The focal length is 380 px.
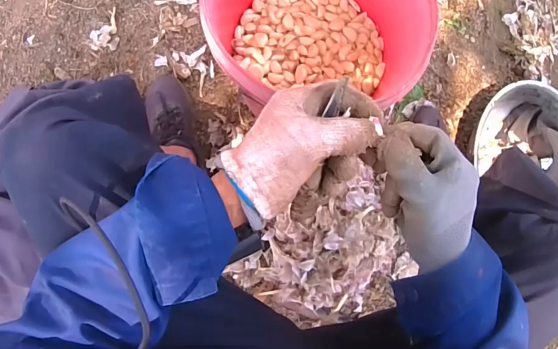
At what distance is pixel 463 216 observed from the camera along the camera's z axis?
11.54 inches

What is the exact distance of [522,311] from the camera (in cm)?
30.7

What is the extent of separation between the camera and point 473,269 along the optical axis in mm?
292

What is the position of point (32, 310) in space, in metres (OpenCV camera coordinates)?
(-0.211, 0.124, 0.262)

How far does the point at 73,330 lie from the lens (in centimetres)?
24.5

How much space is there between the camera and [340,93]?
0.31 metres

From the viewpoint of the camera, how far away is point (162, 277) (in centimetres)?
30.2

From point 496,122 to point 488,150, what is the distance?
0.238 ft

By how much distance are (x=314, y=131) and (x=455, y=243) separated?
0.501 feet

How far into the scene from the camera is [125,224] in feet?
1.00

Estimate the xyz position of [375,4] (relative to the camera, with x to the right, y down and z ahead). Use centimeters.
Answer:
(16.6, -28.3, 57.6)

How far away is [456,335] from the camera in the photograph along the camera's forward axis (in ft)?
0.98

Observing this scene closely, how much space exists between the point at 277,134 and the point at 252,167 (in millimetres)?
32

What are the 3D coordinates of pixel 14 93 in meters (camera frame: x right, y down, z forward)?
(-0.597, -0.171, 0.684)

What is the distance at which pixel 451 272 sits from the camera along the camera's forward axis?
0.29 metres
